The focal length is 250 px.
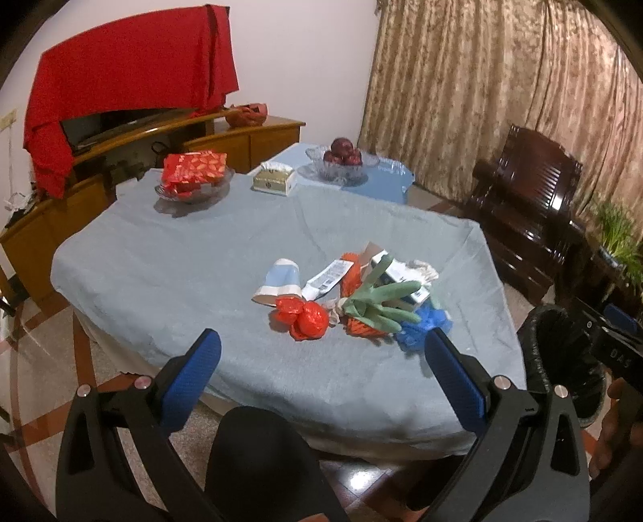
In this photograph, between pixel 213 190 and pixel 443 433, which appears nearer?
pixel 443 433

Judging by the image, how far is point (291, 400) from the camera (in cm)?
30.3

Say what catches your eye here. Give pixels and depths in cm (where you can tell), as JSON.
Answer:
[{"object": "armchair", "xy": [522, 192], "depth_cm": 142.3}, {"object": "curtain", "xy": [482, 88], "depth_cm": 144.4}, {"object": "orange net", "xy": [363, 327]}, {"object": "crumpled bright blue bag", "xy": [418, 325], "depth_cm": 34.6}, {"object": "pale blue-grey cloth", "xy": [168, 264], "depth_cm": 46.3}, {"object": "green glove", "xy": [395, 291], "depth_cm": 34.0}]

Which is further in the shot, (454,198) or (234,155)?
(454,198)

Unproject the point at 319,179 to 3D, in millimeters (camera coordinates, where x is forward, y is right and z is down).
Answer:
(873, -17, -311)

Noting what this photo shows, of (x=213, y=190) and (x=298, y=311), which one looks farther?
(x=213, y=190)

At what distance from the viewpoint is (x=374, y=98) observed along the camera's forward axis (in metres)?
2.252

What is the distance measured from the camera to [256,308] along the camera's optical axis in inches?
16.11

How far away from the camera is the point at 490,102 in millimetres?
1452

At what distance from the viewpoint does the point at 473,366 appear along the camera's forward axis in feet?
0.254

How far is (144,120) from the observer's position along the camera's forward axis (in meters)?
0.875

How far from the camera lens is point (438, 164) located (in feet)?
7.014

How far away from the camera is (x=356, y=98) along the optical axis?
2227mm

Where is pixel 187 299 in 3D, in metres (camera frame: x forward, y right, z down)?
(0.403, -0.251, 0.066)

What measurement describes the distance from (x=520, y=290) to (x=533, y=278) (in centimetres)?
14.8

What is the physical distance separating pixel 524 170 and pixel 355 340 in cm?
202.3

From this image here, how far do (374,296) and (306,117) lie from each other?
2.167 meters

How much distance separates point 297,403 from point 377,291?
198 millimetres
